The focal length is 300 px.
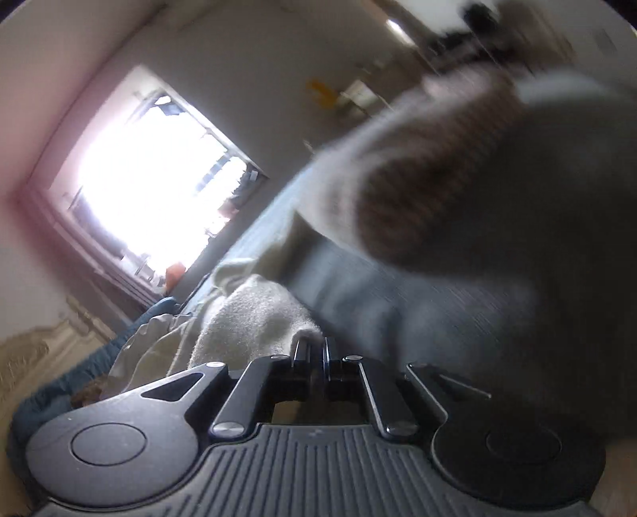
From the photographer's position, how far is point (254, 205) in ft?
7.380

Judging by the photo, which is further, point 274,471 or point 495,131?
point 495,131

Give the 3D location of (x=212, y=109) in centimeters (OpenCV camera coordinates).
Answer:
(-81.9, -127.2, 194.4)

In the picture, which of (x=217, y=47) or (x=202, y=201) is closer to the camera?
(x=217, y=47)

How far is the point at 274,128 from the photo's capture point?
6.734ft

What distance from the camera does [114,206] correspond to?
93.78 inches

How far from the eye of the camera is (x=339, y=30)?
1580mm

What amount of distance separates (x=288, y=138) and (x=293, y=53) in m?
0.735

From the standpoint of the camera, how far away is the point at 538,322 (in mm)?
103

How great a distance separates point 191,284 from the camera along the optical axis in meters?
2.338

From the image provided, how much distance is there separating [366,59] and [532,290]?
7.341 feet

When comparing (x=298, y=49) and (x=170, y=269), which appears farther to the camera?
(x=170, y=269)

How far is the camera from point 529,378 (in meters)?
0.094

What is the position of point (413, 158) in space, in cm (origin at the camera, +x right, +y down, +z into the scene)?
(6.7, -8.2, 19.2)

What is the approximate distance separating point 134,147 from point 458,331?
3.086 m

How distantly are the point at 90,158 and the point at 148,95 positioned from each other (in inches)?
32.27

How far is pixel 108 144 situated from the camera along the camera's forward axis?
2172 millimetres

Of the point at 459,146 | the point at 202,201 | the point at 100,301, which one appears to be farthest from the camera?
the point at 202,201

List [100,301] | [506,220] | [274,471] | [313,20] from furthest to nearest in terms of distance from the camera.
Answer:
[100,301] > [313,20] > [506,220] > [274,471]

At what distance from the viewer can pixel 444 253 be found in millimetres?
185

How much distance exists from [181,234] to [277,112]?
152.4 centimetres

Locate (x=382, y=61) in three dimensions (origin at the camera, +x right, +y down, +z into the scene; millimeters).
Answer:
(435, -1443, 1603)

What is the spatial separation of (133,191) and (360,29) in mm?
2422
